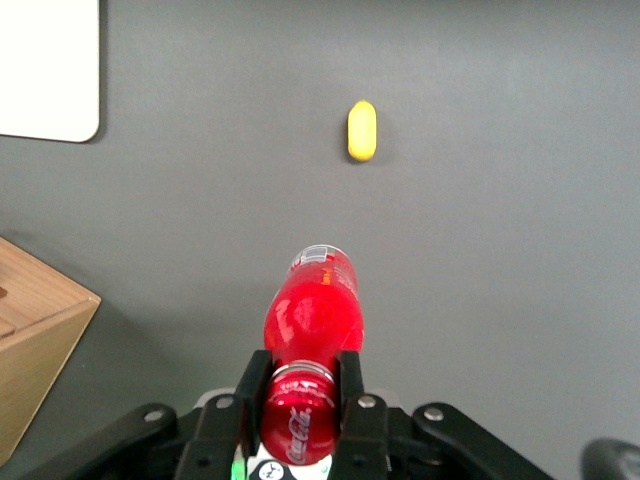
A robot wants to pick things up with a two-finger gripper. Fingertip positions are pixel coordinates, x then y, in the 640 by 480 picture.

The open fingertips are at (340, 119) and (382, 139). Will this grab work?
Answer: Yes

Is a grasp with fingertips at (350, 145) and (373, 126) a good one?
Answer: No

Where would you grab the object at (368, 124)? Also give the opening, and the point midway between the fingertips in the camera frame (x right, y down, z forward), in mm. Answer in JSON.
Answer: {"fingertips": [[341, 133], [380, 132]], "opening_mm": 61, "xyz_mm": [56, -170, 606]}

